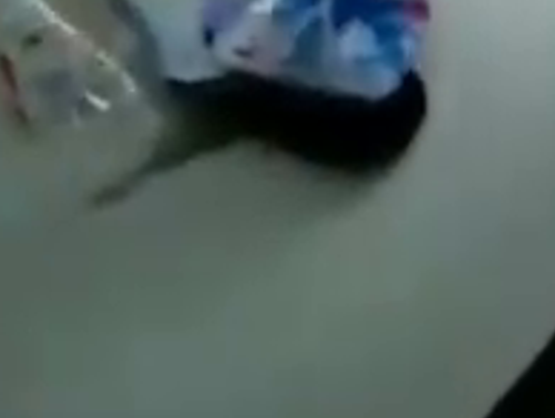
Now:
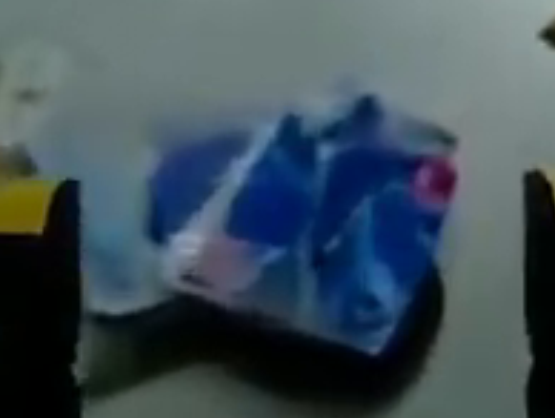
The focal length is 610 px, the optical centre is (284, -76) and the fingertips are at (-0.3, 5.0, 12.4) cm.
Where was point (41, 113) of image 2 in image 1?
out of view
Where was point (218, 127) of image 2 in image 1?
out of view
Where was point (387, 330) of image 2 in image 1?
[384, 92]
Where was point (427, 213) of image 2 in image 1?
[411, 30]
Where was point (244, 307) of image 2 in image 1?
[278, 74]
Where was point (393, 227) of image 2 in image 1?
[385, 38]
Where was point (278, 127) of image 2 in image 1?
out of view
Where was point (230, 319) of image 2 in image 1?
[268, 83]
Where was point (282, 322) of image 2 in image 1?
[306, 83]
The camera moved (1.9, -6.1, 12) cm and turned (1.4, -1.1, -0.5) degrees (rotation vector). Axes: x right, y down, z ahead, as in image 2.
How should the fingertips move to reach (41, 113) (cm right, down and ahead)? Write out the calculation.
In image 1: out of view, so can't triangulate
Depth: about 28.9 cm
Right of the camera: about -12.7 cm
Down from the camera: about 9.8 cm
Offset = (right, down, depth) - fingertips = (-12.7, 9.8, 28.9) - (-0.3, 5.0, 12.4) = (-12.4, 4.8, 16.5) cm
Between the fingers? no
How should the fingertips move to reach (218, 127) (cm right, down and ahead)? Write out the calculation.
In image 1: out of view, so can't triangulate
Depth: about 33.7 cm
Right of the camera: about -3.8 cm
Down from the camera: about 11.7 cm
Offset = (right, down, depth) - fingertips = (-3.8, 11.7, 33.7) - (-0.3, 5.0, 12.4) = (-3.5, 6.7, 21.3) cm
Between the fingers? no
